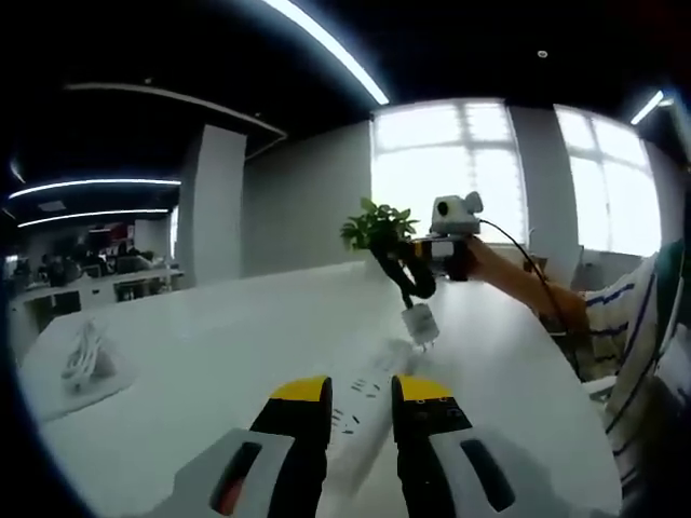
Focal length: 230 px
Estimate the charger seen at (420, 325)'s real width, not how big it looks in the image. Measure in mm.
39 mm.
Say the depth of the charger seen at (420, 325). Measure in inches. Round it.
11 in.
